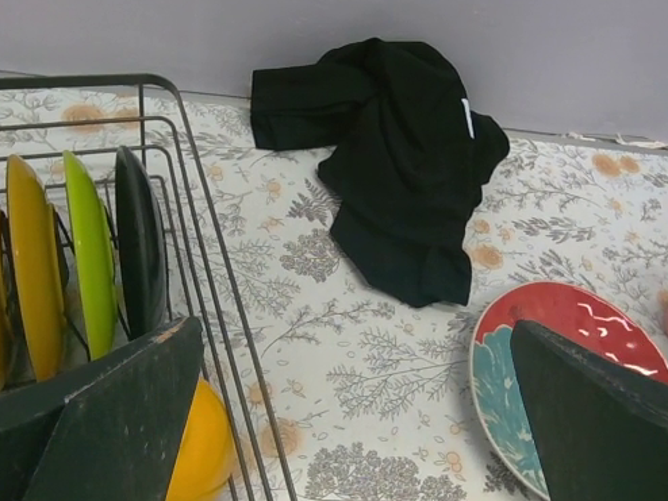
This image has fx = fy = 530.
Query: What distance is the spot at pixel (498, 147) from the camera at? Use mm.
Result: around 566 mm
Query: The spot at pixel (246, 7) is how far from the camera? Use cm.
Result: around 52.6 cm
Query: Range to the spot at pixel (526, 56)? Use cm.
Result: around 60.1 cm
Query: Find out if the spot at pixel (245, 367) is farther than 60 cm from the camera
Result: nope
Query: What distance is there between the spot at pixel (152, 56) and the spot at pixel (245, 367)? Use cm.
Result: around 34.6 cm
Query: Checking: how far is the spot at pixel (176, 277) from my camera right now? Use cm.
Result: around 45.6 cm
